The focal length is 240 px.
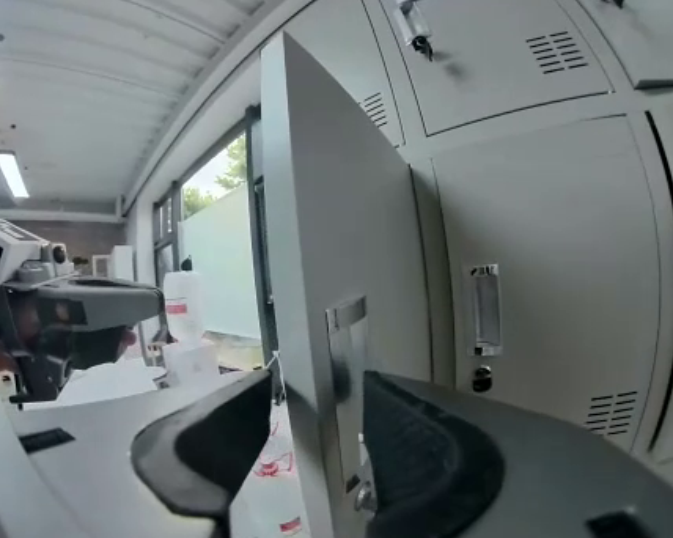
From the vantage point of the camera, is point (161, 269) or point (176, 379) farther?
point (161, 269)

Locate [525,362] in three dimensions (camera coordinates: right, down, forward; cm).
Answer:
(22.5, 11.2, 23.5)

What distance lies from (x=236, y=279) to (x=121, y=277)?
2328 millimetres

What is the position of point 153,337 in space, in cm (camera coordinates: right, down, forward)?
(-269.7, 105.9, 290.2)

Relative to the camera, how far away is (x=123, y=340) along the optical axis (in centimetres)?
18.0

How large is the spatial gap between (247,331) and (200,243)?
3.637ft

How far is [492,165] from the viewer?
24.6 cm

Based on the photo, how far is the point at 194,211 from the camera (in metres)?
2.362

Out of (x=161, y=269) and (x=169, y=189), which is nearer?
(x=169, y=189)

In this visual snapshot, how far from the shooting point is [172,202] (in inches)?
99.68

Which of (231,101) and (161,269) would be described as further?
(161,269)

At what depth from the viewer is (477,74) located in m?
0.236

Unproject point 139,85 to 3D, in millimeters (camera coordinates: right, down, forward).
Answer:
(-1615, -1515, 1261)

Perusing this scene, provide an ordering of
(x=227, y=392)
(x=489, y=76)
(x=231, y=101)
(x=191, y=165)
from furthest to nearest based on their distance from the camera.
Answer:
(x=191, y=165) > (x=231, y=101) > (x=489, y=76) > (x=227, y=392)

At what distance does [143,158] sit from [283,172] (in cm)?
346.5

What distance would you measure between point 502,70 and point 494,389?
404 millimetres

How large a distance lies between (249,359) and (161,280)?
7.394 feet

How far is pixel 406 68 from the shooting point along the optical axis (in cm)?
28.8

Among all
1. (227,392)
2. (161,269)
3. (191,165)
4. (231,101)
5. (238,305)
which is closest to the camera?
(227,392)

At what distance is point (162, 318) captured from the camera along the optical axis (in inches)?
121.31

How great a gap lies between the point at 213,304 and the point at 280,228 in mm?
2410

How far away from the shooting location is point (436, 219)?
290mm

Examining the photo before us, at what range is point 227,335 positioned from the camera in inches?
81.97
